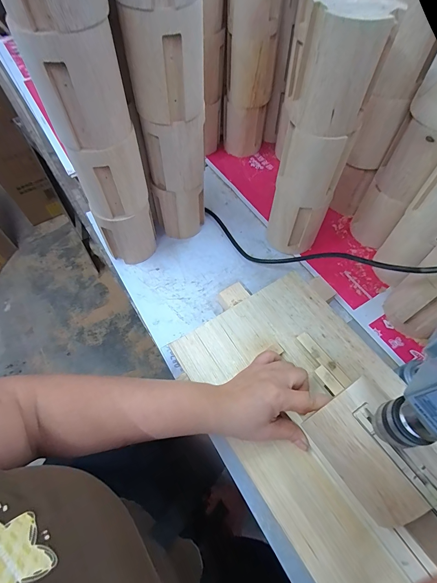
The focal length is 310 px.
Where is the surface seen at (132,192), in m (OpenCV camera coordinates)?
(-0.110, -0.127, 0.392)

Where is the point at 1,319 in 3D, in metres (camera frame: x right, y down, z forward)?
(-0.884, 0.116, 1.228)

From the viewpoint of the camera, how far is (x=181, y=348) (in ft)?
1.267

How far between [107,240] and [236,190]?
0.272 m

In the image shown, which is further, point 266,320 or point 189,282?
point 189,282

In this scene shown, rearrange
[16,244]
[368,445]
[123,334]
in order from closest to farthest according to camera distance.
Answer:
1. [368,445]
2. [123,334]
3. [16,244]

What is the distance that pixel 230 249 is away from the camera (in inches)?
19.95

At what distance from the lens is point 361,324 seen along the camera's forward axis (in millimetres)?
440

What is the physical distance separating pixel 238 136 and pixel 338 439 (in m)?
0.551

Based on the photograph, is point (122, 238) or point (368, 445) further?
point (122, 238)

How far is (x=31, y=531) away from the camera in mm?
159

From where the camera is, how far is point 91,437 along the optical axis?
0.901 feet

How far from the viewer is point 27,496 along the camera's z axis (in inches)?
6.79

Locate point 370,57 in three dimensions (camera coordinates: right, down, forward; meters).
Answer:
(0.133, -0.206, 0.276)

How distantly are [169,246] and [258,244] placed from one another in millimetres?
148

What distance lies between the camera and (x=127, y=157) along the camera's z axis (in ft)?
1.166

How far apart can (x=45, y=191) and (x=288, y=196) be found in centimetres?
129.3

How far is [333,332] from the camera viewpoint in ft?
1.307

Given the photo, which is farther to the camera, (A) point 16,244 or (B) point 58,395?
(A) point 16,244

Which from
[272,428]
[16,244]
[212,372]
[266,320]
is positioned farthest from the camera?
[16,244]

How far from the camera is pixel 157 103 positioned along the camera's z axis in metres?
0.336

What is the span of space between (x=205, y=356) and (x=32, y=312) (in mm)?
1104

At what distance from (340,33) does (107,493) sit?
0.413m
